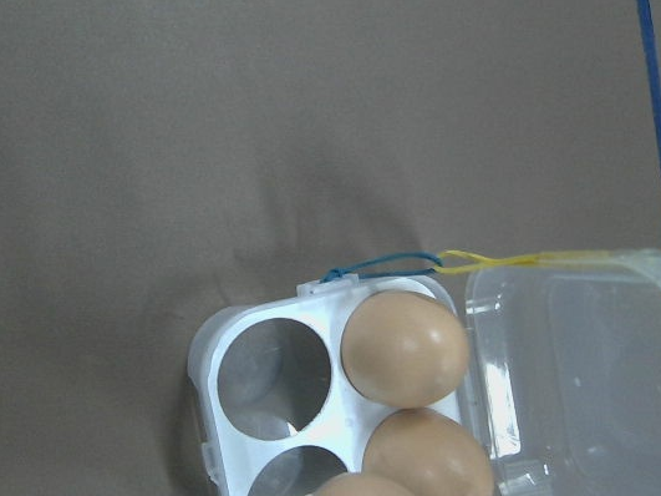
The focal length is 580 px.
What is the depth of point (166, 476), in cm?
21.7
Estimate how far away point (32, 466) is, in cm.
19.8
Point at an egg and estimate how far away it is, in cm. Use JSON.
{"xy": [405, 344], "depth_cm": 20.3}
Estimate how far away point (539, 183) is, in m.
0.297
